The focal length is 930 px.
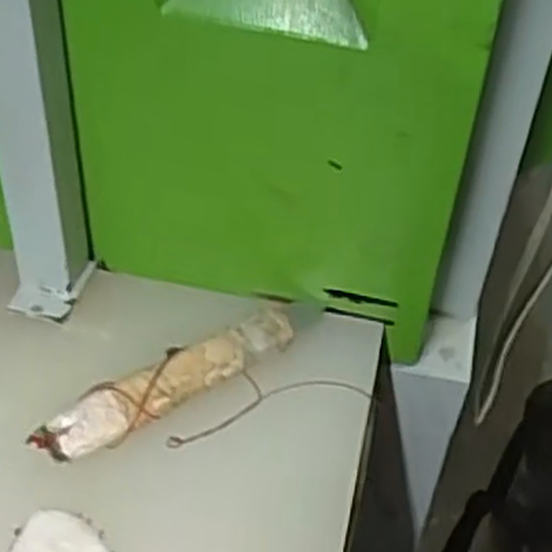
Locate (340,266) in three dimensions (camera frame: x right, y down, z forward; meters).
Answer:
(0.036, -0.005, 0.516)

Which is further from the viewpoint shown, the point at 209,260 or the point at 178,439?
the point at 209,260

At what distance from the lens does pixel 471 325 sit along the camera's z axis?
570 millimetres

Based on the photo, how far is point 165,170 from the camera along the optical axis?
0.491 meters

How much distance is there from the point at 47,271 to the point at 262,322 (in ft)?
0.405

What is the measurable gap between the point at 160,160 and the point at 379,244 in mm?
124

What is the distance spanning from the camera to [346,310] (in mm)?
522

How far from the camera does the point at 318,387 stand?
1.569ft

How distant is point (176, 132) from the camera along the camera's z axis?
0.466 metres

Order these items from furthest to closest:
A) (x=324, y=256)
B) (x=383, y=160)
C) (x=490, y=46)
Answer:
(x=324, y=256), (x=383, y=160), (x=490, y=46)

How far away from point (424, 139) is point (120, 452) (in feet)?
0.680

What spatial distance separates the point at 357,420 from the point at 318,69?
0.178 m

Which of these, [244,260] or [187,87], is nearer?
[187,87]

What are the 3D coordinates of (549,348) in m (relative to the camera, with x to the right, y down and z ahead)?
(0.447, 0.119, 1.522)

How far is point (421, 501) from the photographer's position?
0.635m

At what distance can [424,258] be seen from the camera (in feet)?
1.662

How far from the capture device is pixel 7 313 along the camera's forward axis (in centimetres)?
51.0

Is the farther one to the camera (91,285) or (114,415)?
(91,285)

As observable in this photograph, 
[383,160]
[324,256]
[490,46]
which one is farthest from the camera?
[324,256]

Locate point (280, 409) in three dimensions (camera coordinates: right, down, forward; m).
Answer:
(0.002, 0.068, 0.474)

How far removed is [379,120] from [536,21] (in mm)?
84

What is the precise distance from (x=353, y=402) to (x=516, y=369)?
1082mm

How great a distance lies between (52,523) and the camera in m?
0.420
